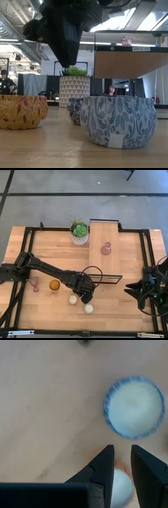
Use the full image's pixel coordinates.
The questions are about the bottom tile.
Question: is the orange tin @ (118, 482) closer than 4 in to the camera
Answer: No.

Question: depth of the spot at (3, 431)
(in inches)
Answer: Roughly 7.6 in from the viewpoint.

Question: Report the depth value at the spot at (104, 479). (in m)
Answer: Estimated at 0.061 m.

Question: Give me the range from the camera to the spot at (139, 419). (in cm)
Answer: It's 15.7 cm away.

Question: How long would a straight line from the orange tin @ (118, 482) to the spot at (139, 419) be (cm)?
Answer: roughly 7.0 cm

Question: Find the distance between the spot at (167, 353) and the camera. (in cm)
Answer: Somewhere near 16.8 cm.

